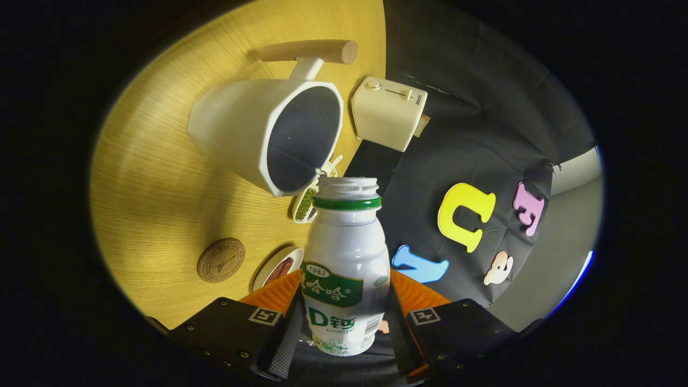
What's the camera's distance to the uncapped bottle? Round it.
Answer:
The uncapped bottle sits about 0.09 meters away.
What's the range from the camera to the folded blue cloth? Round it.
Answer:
I can't tell, because I don't see any folded blue cloth.
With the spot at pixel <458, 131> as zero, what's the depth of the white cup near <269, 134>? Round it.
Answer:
Depth difference is -0.71 meters.
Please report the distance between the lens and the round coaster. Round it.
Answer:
I'd say 0.18 meters.
